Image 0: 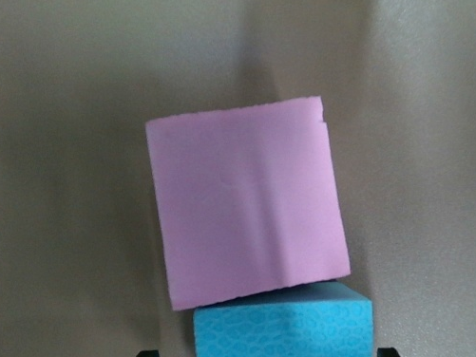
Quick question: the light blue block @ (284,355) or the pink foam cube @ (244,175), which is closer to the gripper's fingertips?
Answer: the light blue block
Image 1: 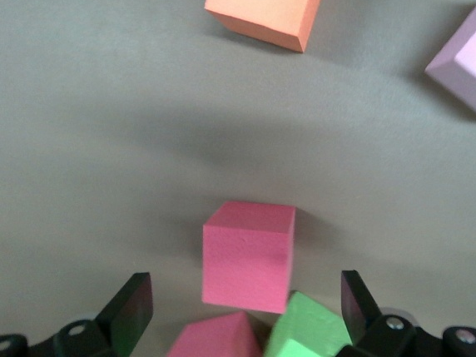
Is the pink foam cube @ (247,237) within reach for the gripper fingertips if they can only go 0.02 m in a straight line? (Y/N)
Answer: N
